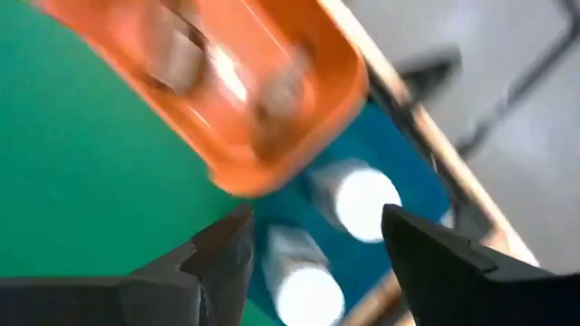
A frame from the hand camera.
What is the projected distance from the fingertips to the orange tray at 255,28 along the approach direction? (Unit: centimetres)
Approximately 20.4cm
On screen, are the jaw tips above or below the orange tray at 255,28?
Below
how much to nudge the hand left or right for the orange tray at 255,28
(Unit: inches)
Left 1.9in
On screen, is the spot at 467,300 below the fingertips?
Yes
